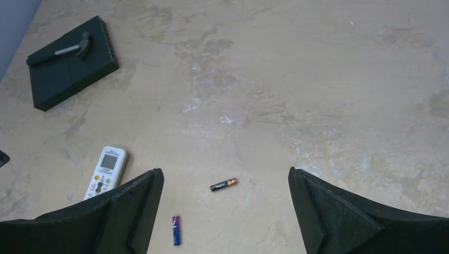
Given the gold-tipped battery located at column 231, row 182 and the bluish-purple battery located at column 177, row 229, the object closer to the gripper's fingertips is the gold-tipped battery.
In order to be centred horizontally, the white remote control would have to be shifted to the right.
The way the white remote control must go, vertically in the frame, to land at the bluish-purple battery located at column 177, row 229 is down.
